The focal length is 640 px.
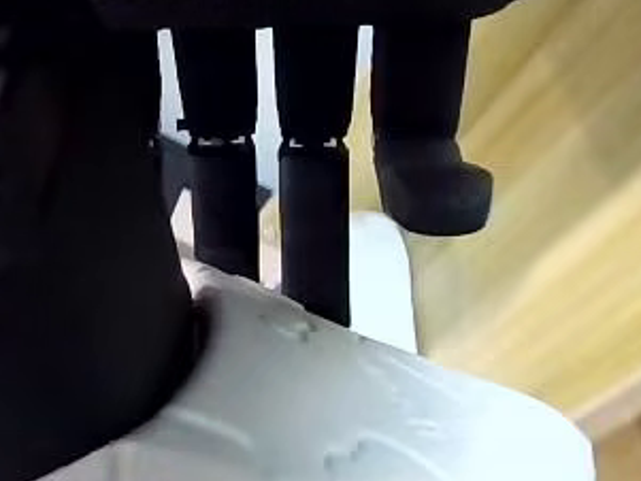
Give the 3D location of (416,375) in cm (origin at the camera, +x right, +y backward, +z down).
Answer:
(1.5, -10.5, 2.1)

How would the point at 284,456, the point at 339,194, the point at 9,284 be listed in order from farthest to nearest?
1. the point at 339,194
2. the point at 284,456
3. the point at 9,284

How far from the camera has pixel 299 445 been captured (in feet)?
0.279

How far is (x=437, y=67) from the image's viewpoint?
120 millimetres

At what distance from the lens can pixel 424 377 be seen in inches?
4.16

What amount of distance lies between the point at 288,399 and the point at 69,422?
1.19 inches

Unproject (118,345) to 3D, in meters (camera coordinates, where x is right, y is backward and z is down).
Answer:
(-0.023, -0.070, 0.012)

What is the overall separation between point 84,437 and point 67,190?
0.033 m

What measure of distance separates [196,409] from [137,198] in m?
0.031

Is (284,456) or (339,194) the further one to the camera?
(339,194)

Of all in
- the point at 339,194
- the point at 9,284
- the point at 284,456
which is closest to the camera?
the point at 9,284

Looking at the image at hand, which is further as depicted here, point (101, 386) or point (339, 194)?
point (339, 194)

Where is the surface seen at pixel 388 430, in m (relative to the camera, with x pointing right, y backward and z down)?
(0.009, -0.095, 0.027)

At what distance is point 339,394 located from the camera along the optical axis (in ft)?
0.310

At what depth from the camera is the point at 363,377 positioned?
9.9cm

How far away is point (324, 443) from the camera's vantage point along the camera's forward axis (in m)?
0.087

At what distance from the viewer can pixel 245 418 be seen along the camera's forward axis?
84mm

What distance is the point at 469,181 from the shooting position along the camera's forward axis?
0.386ft

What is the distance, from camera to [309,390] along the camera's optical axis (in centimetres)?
9.2

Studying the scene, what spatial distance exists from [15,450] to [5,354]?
1.7cm

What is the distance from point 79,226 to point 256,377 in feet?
0.128
